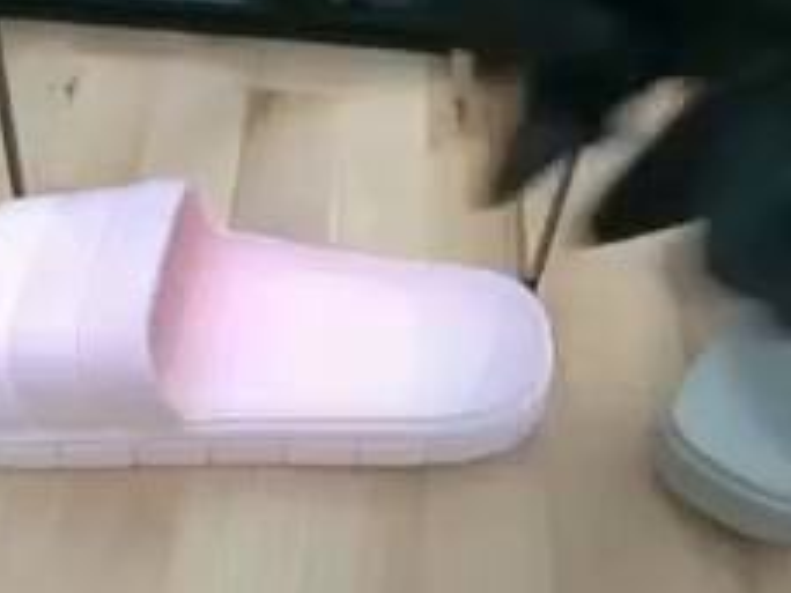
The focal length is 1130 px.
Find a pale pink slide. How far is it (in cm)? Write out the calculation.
Position in the image: (91, 331)
Edge pixels: (180, 185), (183, 462)
Span in the image = √((183 - 180)² + (462 - 185)²) = 277 px
Actual span ≈ 9.3 cm
Distance from the camera = focal length · actual span / span in the image = 1130 · 9.3 / 277 = 37.9 cm
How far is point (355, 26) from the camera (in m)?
0.60
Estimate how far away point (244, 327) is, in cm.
38.8
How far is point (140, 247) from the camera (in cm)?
36.3
